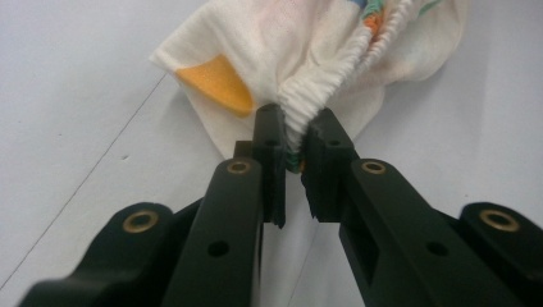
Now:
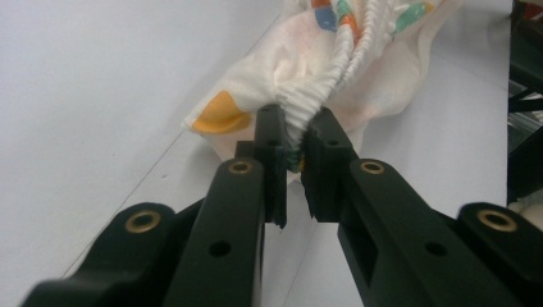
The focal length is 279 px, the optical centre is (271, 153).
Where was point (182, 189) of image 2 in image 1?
[155, 176]
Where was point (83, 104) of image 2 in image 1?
[27, 78]
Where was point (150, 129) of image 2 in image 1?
[112, 103]
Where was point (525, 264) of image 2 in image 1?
on the gripper
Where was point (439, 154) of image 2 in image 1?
[489, 105]
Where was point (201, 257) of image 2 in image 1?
on the gripper
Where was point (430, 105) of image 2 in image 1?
[473, 43]
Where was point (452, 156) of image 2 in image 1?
[506, 107]
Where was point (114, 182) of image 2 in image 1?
[69, 172]
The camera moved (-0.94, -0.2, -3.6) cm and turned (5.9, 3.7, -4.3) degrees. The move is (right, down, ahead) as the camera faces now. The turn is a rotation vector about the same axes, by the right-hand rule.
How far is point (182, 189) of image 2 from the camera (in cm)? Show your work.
Same point in image 1: (155, 176)
Lens distortion: small
Corrected for the turn = (155, 176) rotated by (-5.9, -3.7, 4.3) degrees = (129, 197)
Shift in x = 129 - 182 = -53 px
Pixels from centre = 129 - 271 = -142 px
Depth = (focal length * move right - pixels from centre * move ahead) / shift = (279 * (-0.94) - (-142) * (-3.6)) / (-53) = (-262.26 - 511.2) / (-53) = -773.46 / (-53) = 14.6 cm
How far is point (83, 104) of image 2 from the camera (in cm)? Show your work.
Same point in image 1: (27, 78)
Lens distortion: small
Corrected for the turn = (27, 78) rotated by (-5.9, -3.7, 4.3) degrees = (6, 85)
Shift in x = 6 - 83 = -77 px
Pixels from centre = 6 - 271 = -265 px
Depth = (focal length * move right - pixels from centre * move ahead) / shift = (279 * (-0.94) - (-265) * (-3.6)) / (-77) = (-262.26 - 954) / (-77) = -1216.26 / (-77) = 15.8 cm
